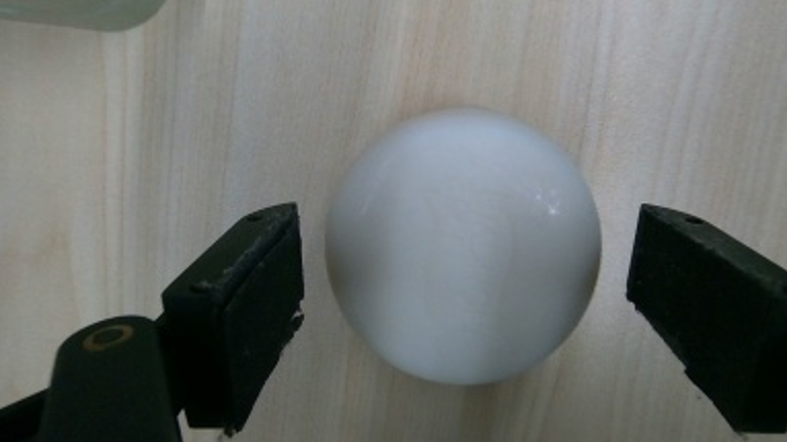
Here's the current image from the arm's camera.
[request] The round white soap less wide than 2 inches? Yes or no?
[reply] No
